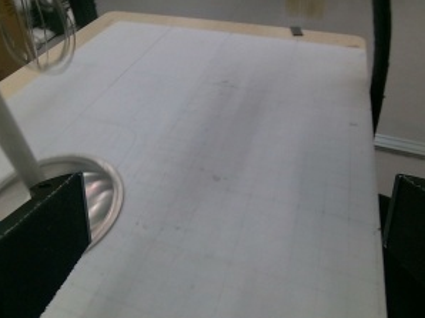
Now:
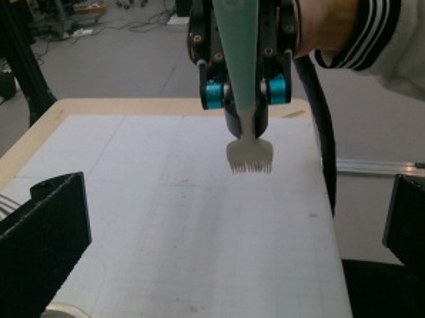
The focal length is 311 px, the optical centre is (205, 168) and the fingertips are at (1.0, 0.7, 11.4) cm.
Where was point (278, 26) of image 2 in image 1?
out of view
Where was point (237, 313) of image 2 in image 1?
[260, 187]
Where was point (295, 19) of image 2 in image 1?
out of view
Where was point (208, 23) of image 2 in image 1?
out of view
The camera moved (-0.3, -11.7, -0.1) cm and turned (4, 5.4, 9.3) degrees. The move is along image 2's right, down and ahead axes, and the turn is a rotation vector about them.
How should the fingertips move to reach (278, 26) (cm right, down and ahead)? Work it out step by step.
Same point in image 1: out of view, so can't triangulate
Depth by eye ≈ 20.4 cm
Right of the camera = (x - centre x) · depth / focal length = (278 - 205) · 20.4 / 311 = 4.8 cm
Down from the camera = (y - centre y) · depth / focal length = (26 - 168) · 20.4 / 311 = -9.3 cm
Offset = (right, down, depth) - fingertips = (4.8, -9.3, 20.4) - (1.0, 0.7, 11.4) = (3.8, -10.0, 9.0) cm
Between the fingers? no
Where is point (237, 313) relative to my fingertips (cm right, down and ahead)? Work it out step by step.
Same point in image 1: (260, 187)
Lens distortion: small
Corrected for the turn = (260, 187) rotated by (-4, -5.4, -9.3) degrees = (235, 202)
Shift in y = 202 - 313 = -111 px
Pixels from centre = 202 - 168 = 34 px
Depth = (focal length · move down - pixels from centre · move ahead) / shift = (311 · (-11.7) - 34 · (-0.1)) / (-111) = (-3638.7 - (-3.4)) / (-111) = -3635.3 / (-111) = 32.8 cm
Right of the camera = (x - centre x) · depth / focal length = (237 - 205) · 32.8 / 311 = 3.4 cm
Down from the camera = (y - centre y) · depth / focal length = (313 - 168) · 32.8 / 311 = 15.3 cm
Offset = (right, down, depth) - fingertips = (3.4, 15.3, 32.8) - (1.0, 0.7, 11.4) = (2.4, 14.6, 21.4) cm
Between the fingers? no
